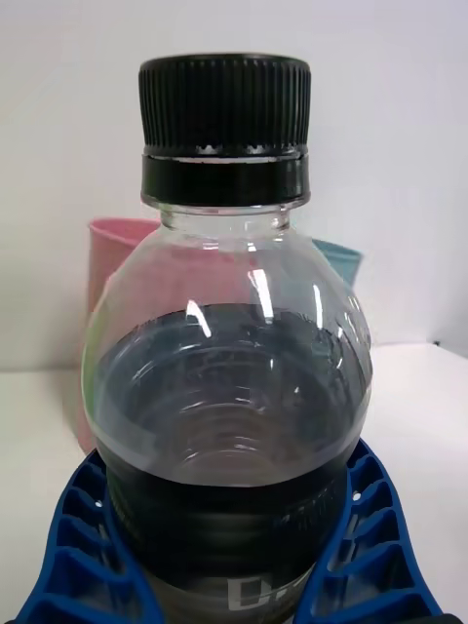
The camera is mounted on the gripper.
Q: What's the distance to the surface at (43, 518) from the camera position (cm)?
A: 30.3 cm
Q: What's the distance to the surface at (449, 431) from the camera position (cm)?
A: 56.6 cm
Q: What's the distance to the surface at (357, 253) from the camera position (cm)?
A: 55.0 cm
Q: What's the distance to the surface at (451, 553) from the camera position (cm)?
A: 35.2 cm
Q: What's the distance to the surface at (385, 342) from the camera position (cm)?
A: 86.3 cm
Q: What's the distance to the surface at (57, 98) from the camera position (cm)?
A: 40.6 cm
